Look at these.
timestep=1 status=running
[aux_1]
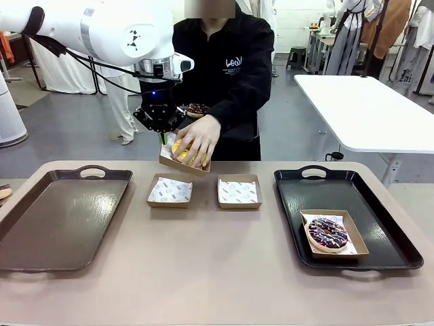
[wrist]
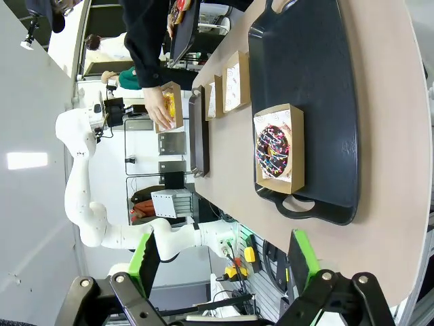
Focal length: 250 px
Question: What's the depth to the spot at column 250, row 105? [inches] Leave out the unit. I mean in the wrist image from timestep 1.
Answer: 23.8

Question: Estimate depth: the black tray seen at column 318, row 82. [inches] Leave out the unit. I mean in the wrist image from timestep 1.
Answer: 13.5

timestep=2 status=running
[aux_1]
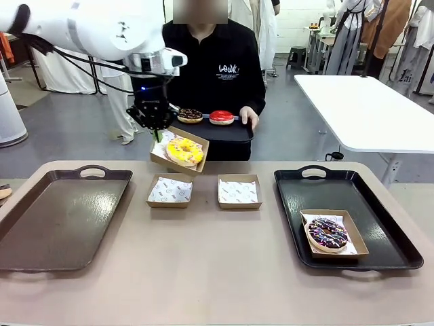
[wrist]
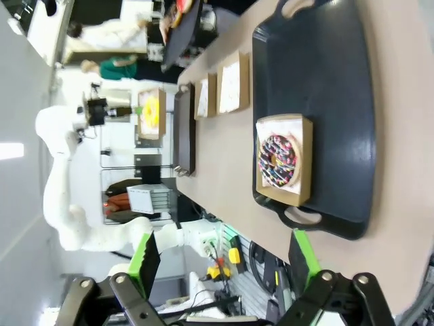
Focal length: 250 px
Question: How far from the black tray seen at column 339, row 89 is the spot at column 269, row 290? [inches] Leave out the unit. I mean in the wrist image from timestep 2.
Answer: 26.5

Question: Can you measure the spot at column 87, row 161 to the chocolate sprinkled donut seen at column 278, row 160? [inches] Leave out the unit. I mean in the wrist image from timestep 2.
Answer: 171.7

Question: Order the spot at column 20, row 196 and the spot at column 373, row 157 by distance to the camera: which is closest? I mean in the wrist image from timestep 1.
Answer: spot at column 373, row 157

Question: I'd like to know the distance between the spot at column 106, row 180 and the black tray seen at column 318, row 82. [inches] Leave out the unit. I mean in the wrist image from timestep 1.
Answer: 177.4

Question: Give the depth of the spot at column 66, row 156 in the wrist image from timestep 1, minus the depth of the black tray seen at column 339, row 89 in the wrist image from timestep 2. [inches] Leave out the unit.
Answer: 132.8

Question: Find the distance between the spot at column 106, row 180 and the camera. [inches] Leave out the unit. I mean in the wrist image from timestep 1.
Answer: 167.3

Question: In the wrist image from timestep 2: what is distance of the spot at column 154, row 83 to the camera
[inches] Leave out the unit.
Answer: 169.3

